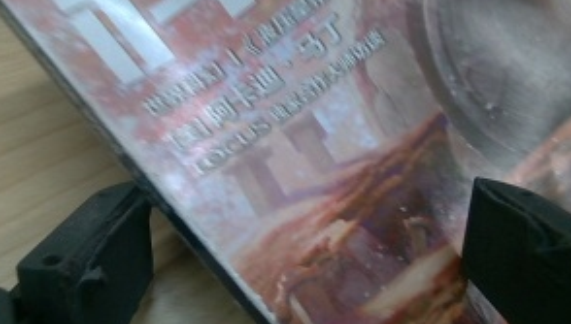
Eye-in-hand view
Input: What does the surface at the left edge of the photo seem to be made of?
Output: Light-coloured wood
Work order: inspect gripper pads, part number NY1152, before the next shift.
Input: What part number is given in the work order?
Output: NY1152
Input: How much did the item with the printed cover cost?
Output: I can't tell its price from the photo.
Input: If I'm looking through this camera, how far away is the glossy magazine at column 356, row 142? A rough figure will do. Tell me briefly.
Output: I'd estimate 0.11 meters.
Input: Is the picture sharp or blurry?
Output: Somewhat blurry
